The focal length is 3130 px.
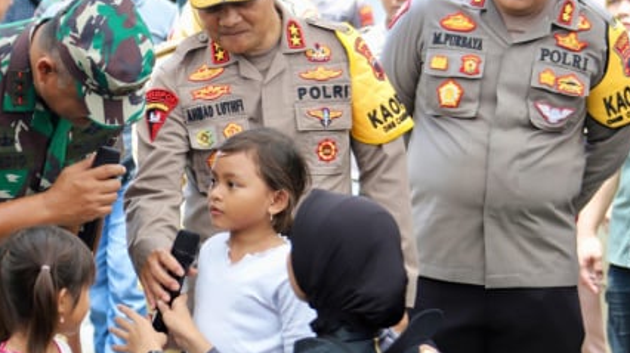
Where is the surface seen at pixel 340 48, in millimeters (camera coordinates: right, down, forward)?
(74, -370, 8995)

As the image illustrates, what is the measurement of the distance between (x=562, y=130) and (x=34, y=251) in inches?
91.5

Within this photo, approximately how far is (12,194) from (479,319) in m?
2.17

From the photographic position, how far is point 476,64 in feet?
32.5

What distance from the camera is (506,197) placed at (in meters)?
9.89

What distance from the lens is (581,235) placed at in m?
11.4

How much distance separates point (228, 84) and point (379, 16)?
79.4 feet

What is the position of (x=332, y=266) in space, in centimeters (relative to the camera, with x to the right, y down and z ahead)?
(4, 20, 708)

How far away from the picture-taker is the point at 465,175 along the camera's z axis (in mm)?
9931

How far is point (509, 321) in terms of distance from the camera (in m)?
9.96

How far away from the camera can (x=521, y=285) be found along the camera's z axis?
9.90 m

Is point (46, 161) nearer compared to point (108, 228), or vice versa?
point (46, 161)

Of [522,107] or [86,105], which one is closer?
[86,105]

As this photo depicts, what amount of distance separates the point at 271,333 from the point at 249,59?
105 centimetres

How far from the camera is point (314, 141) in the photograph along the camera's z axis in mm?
8829

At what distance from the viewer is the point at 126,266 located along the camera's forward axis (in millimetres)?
14479

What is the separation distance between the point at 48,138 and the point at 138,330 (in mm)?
769

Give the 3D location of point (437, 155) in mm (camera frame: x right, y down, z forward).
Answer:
(391, -66, 10039)

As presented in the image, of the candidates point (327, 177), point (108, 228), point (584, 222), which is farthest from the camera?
point (108, 228)

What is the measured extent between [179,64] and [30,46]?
3.29 feet

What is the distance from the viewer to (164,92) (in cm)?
891

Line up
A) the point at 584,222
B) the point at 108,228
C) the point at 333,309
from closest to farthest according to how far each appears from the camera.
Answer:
the point at 333,309 < the point at 584,222 < the point at 108,228
